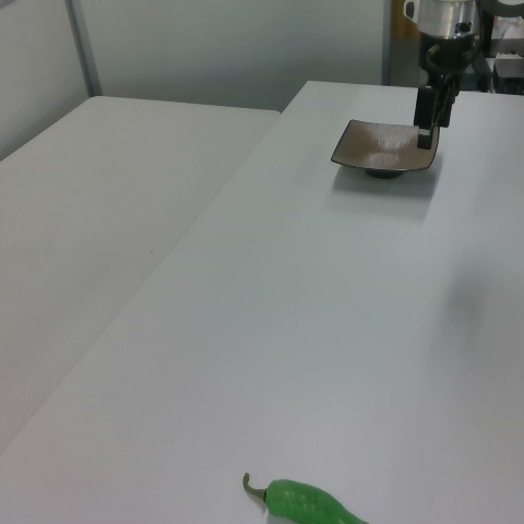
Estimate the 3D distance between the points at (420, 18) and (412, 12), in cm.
5.2
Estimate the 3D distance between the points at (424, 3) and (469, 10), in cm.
6.4
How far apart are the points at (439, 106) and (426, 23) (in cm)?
12.3
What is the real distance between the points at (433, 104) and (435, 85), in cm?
3.6
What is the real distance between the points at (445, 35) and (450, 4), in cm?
4.2
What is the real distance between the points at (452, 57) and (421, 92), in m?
0.064
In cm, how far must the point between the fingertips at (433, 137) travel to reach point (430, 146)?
5.0
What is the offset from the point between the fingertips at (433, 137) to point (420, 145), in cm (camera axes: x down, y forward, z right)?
2.1, -4.1, -3.0
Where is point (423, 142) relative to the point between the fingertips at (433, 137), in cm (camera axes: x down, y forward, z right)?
1.7, -4.5, -2.8
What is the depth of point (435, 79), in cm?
98.6
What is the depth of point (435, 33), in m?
0.945
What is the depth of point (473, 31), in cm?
94.6
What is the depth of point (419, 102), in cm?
98.1
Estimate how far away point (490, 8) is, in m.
0.835
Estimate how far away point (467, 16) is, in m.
0.926
